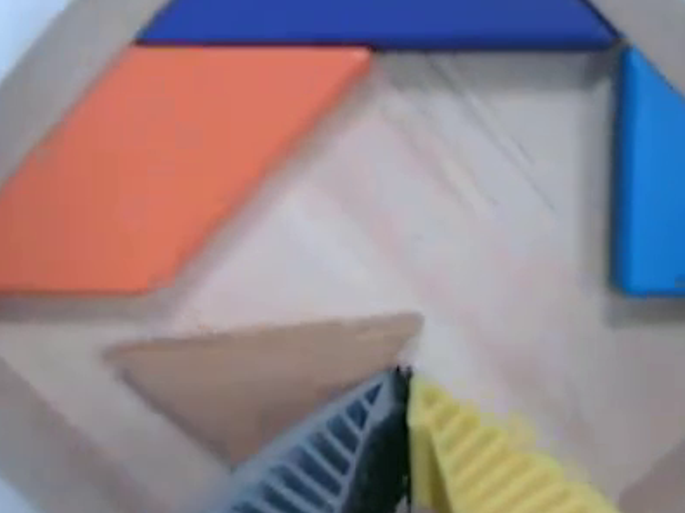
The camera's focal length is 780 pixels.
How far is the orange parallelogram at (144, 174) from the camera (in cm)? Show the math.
Actual span: about 2.7 cm
Opposite edges: (75, 110), (211, 236)
Apparent span = sqrt((211 - 75)^2 + (236 - 110)^2) = 185 px
Depth = focal length * actual span / apparent span = 780 * 2.7 / 185 = 11.4 cm
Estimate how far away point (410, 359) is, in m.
0.128
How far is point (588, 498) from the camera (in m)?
0.098
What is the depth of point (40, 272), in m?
0.121
